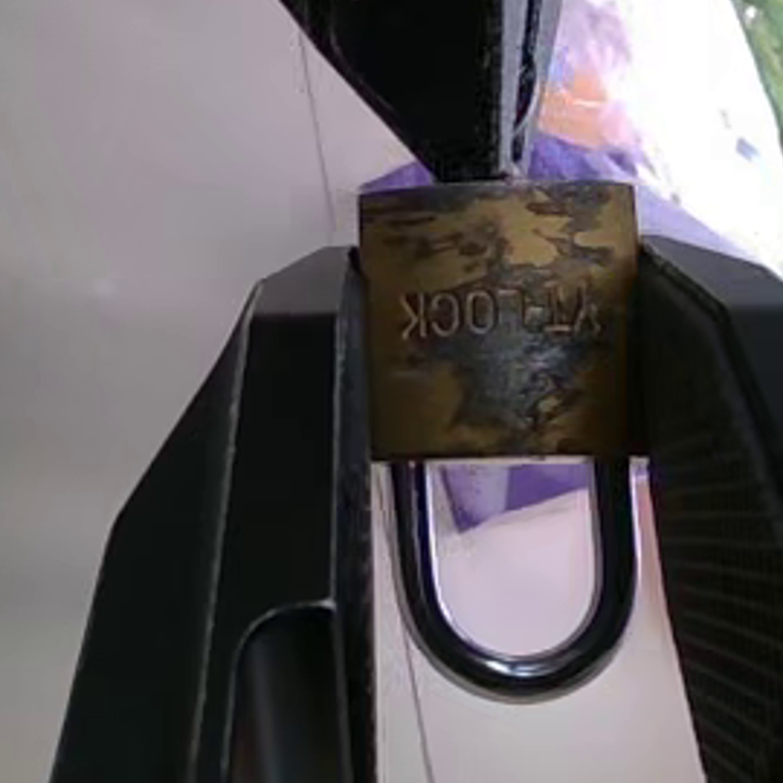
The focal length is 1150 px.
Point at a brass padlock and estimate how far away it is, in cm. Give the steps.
Location: (497, 323)
Endpoints: (498, 184), (504, 456)
Size in pixels = √((504 - 498)² + (456 - 184)²) = 272 px
Actual size ≈ 2.2 cm
Depth = focal length × actual size / size in pixels = 1150 × 2.2 / 272 = 9.3 cm
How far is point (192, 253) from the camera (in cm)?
29.8
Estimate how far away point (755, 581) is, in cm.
6.5
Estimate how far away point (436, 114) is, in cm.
9.6
